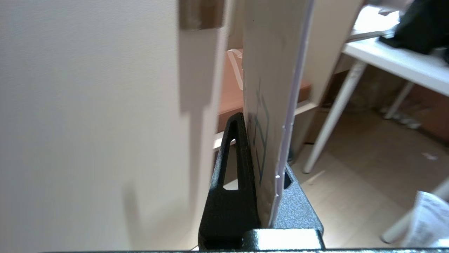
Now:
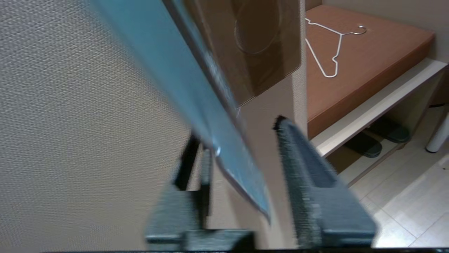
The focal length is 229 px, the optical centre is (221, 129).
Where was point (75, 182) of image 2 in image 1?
[91, 23]
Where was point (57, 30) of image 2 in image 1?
out of view
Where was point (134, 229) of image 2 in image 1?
[101, 84]
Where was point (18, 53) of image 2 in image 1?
out of view
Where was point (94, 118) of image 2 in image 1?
out of view
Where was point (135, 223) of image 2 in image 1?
[104, 79]
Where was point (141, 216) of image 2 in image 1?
[109, 76]
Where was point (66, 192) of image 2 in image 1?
[84, 26]
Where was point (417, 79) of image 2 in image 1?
[299, 110]
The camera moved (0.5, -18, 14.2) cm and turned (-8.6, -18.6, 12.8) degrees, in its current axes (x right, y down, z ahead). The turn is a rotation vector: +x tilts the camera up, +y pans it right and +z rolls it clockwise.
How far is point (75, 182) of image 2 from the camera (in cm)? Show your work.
In image 1: (91, 23)
Lens distortion: small
Corrected for the turn = (91, 23) rotated by (8.6, 18.6, -12.8) degrees = (149, 19)
Disparity in y = 19 - 182 = -163 px
Pixels from centre = 19 - 129 = -110 px
Depth = (focal length * move down - pixels from centre * move ahead) / disparity = (229 * (-18) - (-110) * 14.2) / (-163) = (-4122 - (-1562)) / (-163) = -2560 / (-163) = 15.7 cm
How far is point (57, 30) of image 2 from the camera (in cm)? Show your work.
In image 1: out of view, so can't triangulate
Depth ~ 10.8 cm
